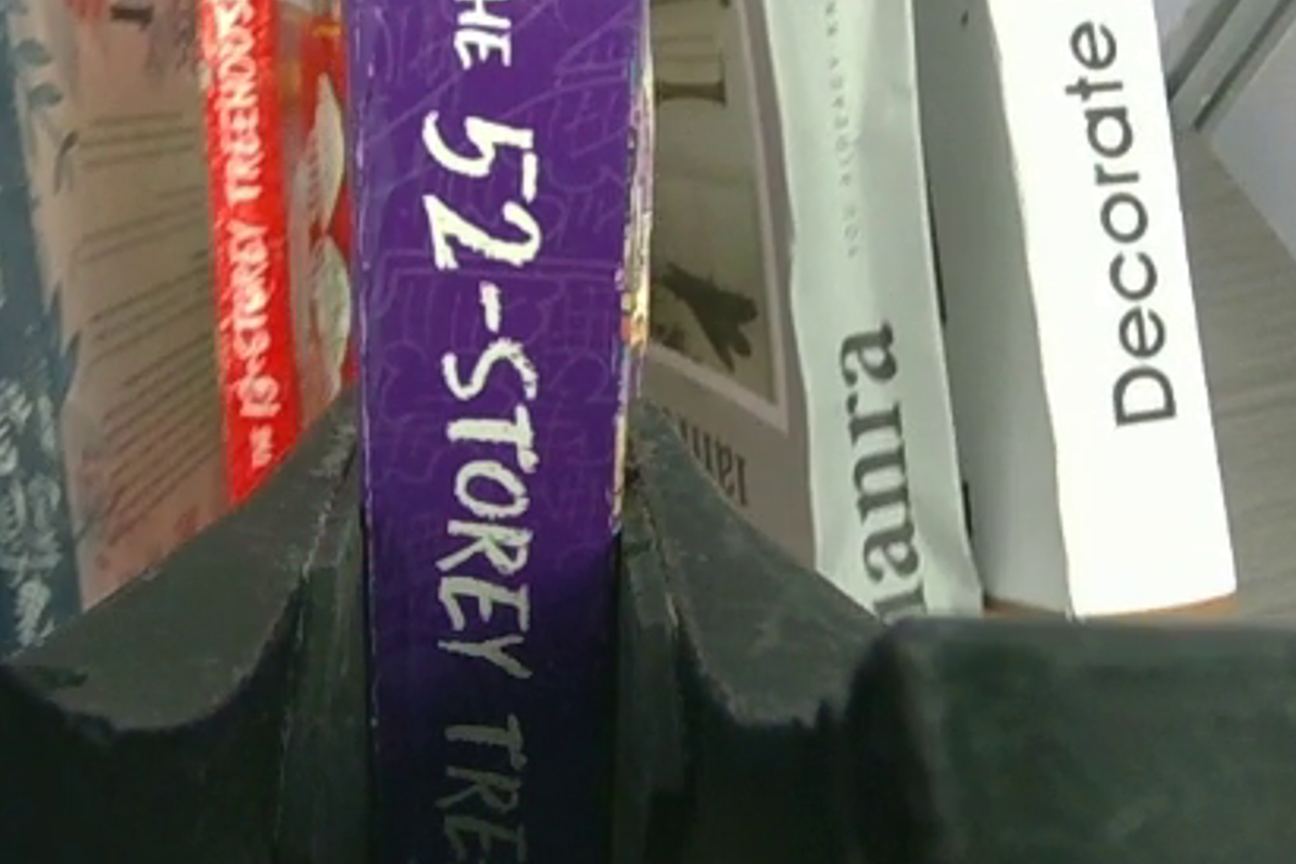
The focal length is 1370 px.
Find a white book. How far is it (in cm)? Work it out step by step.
Position in the image: (1054, 168)
Endpoints: (929, 143), (1163, 109)
Size in the image = sqrt((1163 - 929)^2 + (143 - 109)^2) = 236 px
True size ≈ 4.9 cm
Distance = focal length * true size / size in the image = 1370 * 4.9 / 236 = 28.4 cm
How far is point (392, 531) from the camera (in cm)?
10.6
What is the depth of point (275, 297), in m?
0.291
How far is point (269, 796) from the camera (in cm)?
7.3
